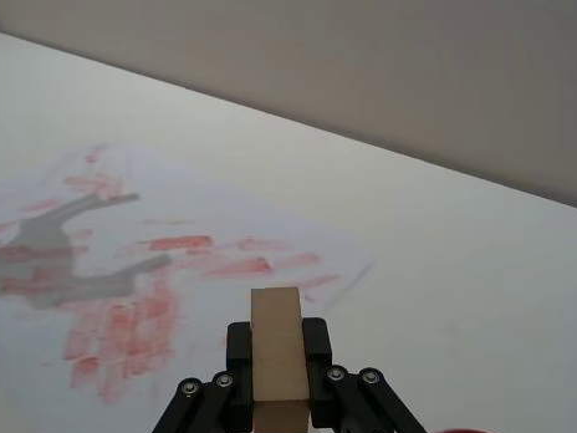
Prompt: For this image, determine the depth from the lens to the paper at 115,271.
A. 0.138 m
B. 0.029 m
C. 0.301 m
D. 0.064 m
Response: C

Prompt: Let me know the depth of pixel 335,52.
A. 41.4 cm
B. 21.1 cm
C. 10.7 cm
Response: A

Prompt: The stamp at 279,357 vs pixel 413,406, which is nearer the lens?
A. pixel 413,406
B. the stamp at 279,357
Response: B

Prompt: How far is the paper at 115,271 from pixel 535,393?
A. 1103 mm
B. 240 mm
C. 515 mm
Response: B

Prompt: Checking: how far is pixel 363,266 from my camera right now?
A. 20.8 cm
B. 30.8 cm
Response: B

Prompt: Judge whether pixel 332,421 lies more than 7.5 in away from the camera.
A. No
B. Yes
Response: A

